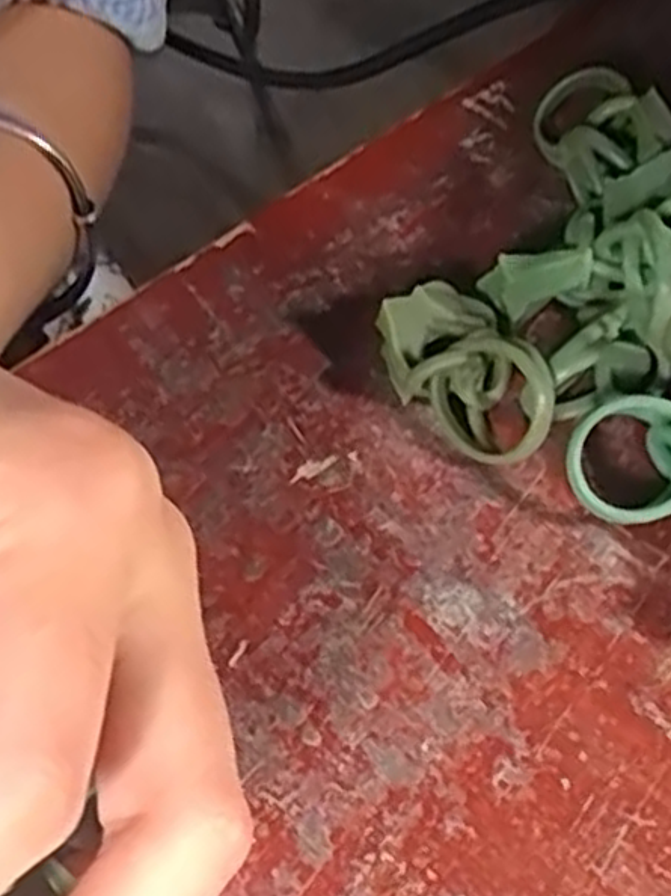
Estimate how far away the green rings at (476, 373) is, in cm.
19.9
